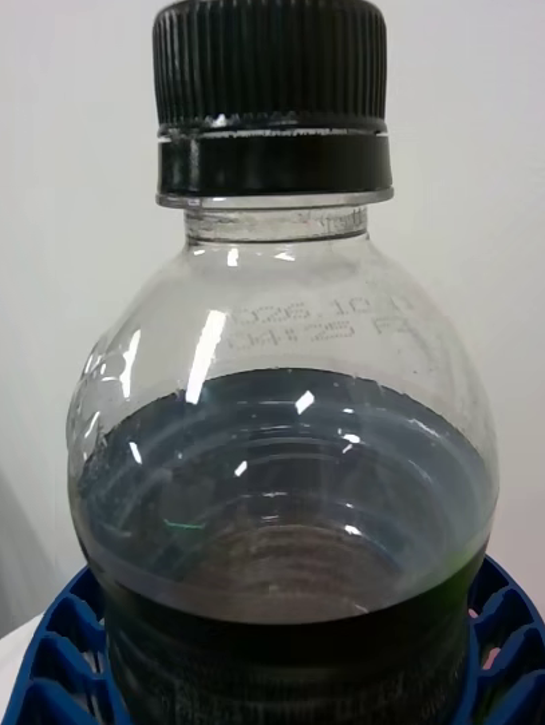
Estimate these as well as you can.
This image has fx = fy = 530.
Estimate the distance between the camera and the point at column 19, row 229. 57.4 cm.
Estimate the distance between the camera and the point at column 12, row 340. 68.4 cm.
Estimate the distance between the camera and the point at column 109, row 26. 39.8 cm.
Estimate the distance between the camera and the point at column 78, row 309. 55.7 cm.
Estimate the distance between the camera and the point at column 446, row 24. 22.2 cm.
